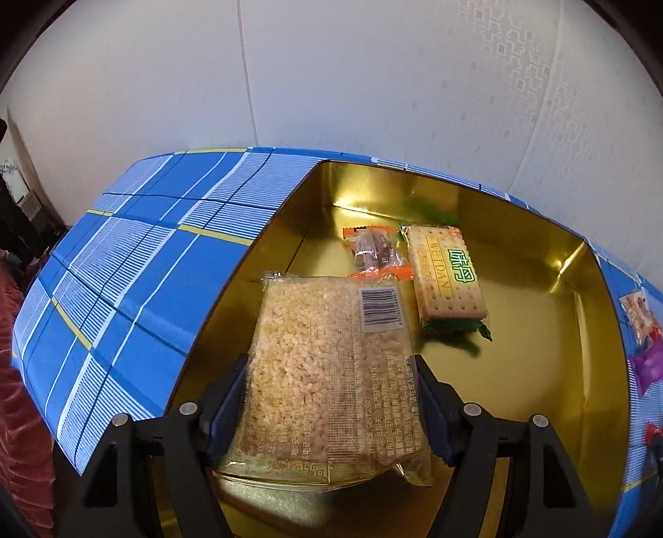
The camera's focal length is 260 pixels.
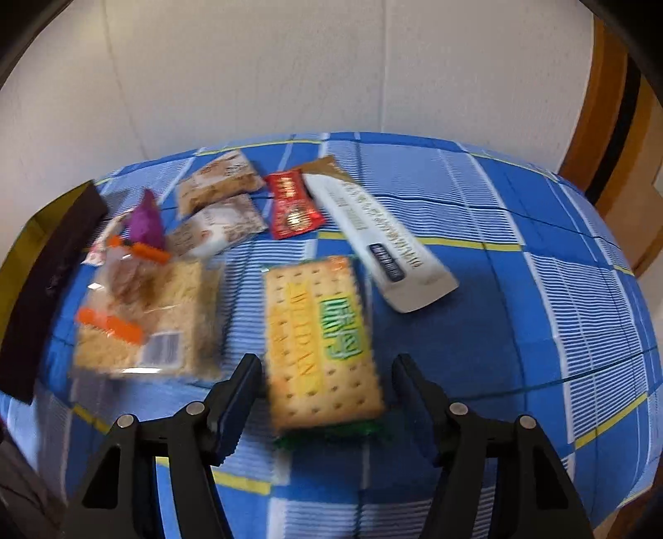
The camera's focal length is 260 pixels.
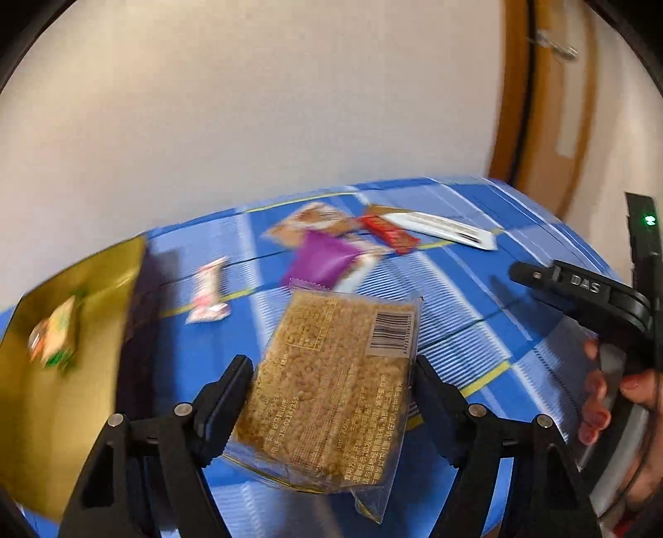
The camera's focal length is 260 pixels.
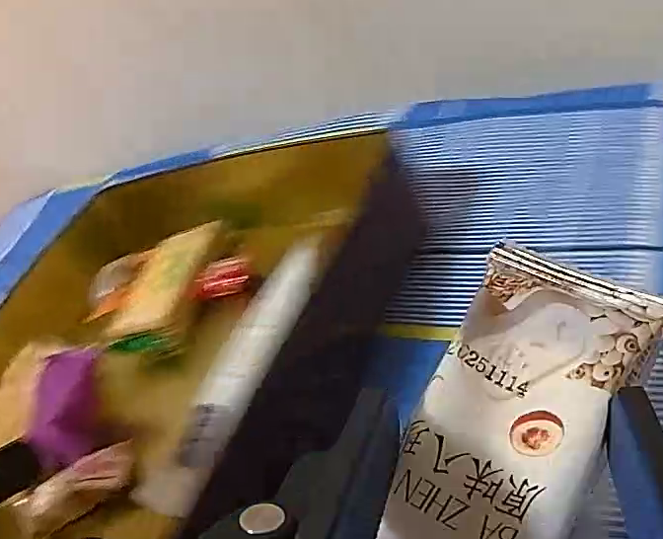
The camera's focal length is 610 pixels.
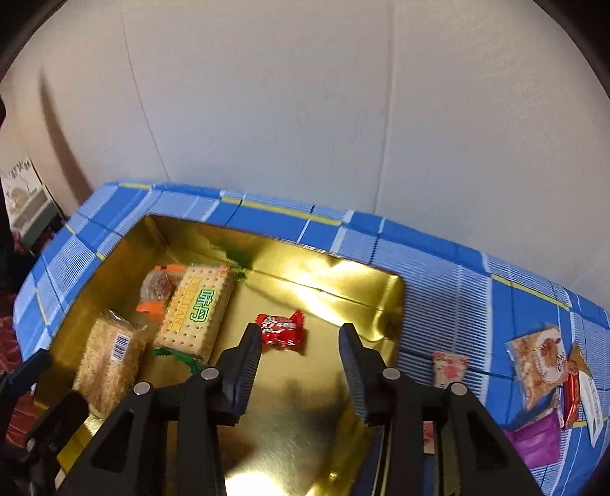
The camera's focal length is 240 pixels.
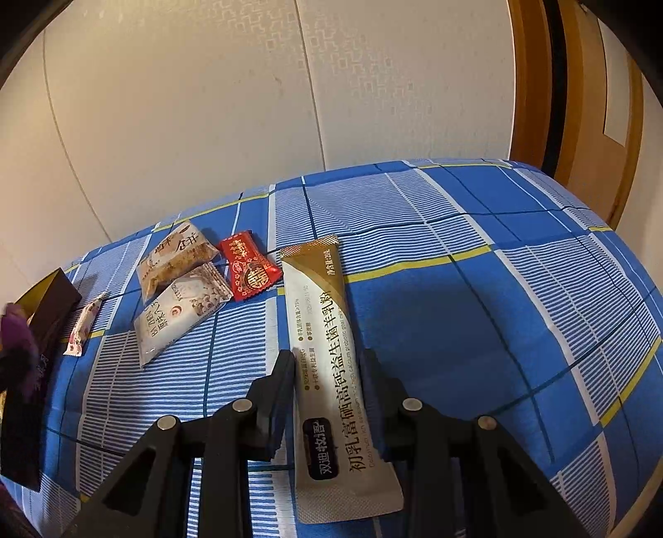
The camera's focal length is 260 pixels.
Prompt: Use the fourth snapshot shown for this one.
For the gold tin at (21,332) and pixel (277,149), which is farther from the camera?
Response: The gold tin at (21,332).

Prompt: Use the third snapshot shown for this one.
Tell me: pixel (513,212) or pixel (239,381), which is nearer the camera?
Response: Pixel (239,381).

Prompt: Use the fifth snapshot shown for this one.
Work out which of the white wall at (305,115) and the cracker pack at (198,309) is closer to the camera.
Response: The cracker pack.

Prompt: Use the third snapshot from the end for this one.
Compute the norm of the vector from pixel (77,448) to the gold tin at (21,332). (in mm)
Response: 140 millimetres.

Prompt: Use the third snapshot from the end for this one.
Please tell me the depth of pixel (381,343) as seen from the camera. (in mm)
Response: 251 millimetres.

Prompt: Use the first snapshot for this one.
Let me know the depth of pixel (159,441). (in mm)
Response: 56 millimetres.

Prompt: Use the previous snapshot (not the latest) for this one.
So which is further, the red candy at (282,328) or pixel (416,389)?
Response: The red candy at (282,328).

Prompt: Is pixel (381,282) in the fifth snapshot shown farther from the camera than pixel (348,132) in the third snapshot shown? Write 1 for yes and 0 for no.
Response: 0

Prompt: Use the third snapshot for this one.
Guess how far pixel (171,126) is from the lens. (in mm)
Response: 255 millimetres.

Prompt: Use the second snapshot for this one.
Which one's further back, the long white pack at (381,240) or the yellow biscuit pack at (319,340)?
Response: The long white pack.

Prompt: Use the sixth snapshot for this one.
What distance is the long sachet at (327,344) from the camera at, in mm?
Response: 123 millimetres.

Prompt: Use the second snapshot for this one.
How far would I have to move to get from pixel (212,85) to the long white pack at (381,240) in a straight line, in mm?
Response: 323 millimetres.

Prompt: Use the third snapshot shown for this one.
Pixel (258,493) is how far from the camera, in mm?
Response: 107 millimetres.

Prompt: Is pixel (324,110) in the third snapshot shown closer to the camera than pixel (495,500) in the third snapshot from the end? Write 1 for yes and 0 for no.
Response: 0

